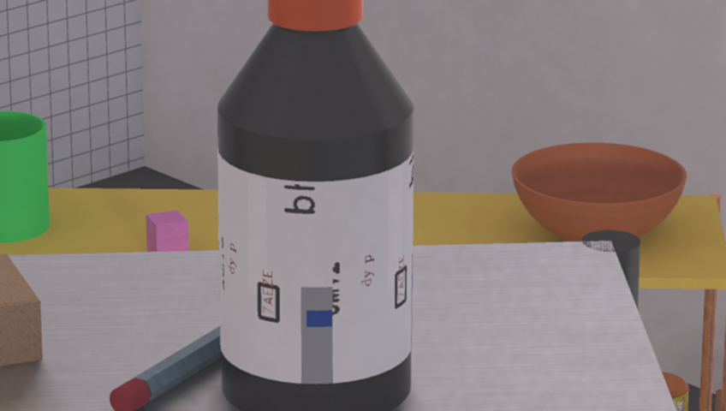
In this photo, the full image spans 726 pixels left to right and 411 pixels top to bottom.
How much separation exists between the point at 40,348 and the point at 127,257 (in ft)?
0.314

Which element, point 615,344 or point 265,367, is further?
point 615,344

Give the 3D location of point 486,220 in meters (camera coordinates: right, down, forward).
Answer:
(0.112, 0.014, 2.799)

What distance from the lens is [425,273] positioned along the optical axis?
3.651ft

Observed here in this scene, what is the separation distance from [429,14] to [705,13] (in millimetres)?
560

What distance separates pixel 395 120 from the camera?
0.971m

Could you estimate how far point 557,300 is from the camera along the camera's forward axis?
3.576 ft

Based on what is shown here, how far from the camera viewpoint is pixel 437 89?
476.8 centimetres

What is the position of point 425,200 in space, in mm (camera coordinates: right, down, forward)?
(58, -4, 2844)

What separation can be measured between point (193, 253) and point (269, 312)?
15.1 centimetres

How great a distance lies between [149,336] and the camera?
3.477 feet

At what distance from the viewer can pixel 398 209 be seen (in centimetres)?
98.2

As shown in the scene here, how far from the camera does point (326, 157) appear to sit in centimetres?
96.1

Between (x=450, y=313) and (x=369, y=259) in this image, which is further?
(x=450, y=313)

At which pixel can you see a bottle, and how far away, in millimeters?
(315, 218), 968 millimeters

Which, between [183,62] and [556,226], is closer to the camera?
[556,226]

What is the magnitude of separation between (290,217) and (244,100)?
0.129ft

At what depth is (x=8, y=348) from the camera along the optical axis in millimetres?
1034
